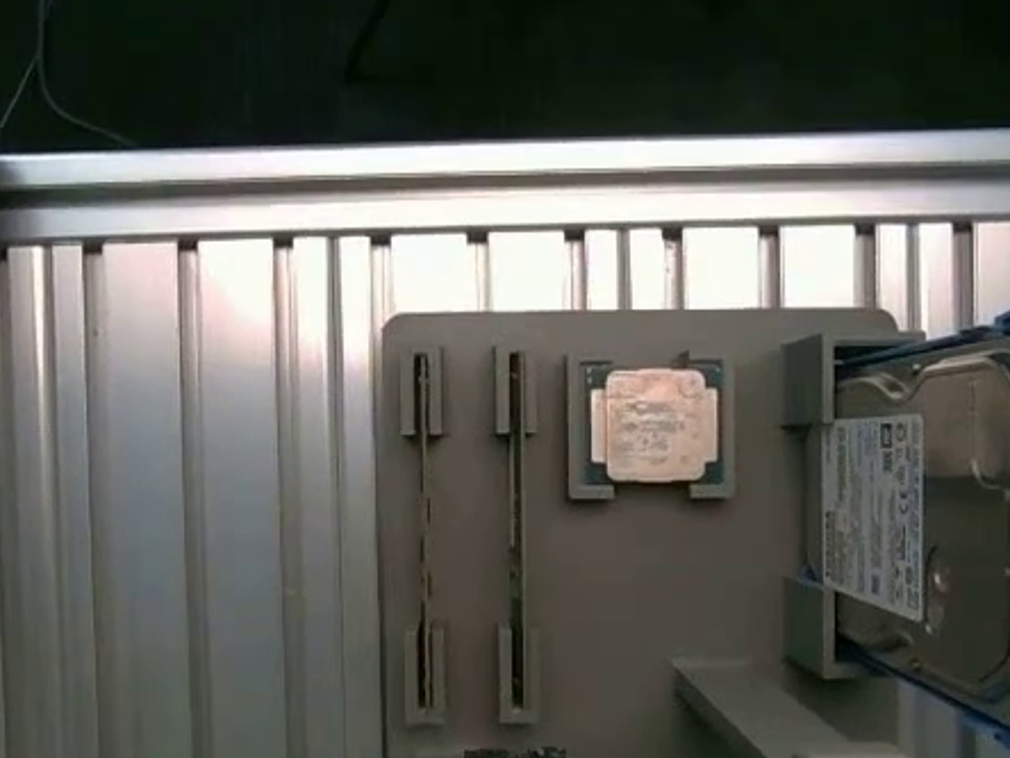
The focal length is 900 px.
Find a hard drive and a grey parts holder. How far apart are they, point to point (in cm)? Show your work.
Hard drive: at (970, 536), depth ≈ 23.9 cm
Grey parts holder: at (642, 597), depth ≈ 36.0 cm
Gap in the image plane ≈ 7.1 cm
Depth gap = 36.0 - 23.9 = 12.1 cm
Straight-line distance = √(gap in the image plane² + depth gap²) = √(7.1² + 12.1²) = 14.0 cm
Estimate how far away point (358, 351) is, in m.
0.369
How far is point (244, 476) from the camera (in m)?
0.370
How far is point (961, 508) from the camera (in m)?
0.242
